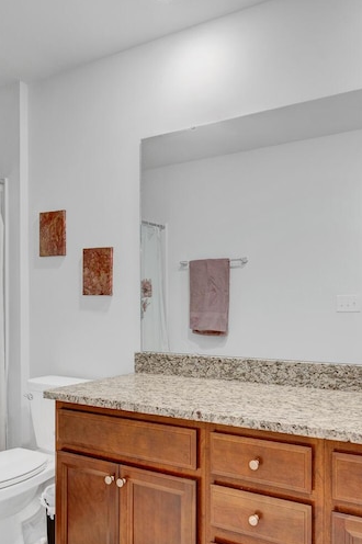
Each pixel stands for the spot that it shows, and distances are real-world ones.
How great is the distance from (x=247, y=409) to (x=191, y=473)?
291mm

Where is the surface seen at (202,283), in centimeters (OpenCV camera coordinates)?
(10, 6, 211)

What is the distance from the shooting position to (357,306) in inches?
67.8

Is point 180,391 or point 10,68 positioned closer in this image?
point 180,391

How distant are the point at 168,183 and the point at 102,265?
1.82 feet

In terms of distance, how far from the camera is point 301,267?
1.88 meters

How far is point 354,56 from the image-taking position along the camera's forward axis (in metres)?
1.82

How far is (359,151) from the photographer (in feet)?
5.84

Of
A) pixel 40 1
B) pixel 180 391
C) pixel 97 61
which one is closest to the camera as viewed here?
pixel 180 391

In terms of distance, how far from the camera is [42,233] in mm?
2763

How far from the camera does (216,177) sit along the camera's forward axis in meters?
2.13

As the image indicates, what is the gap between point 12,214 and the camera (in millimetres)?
2905

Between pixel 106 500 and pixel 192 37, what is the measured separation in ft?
6.64

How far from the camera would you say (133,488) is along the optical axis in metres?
1.61

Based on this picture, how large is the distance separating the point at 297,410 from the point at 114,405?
65cm

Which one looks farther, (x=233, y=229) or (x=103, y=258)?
(x=103, y=258)

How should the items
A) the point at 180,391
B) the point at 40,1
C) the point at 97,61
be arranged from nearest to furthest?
1. the point at 180,391
2. the point at 40,1
3. the point at 97,61

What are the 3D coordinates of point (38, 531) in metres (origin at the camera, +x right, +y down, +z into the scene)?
(-0.70, 1.30, 2.28)

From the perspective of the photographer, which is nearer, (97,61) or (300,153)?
(300,153)

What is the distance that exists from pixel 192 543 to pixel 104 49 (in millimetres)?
2295

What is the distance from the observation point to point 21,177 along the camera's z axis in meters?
2.86

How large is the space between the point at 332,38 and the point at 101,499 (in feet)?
6.52

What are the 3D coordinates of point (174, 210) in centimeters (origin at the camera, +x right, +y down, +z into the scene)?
(-2, -28, 222)
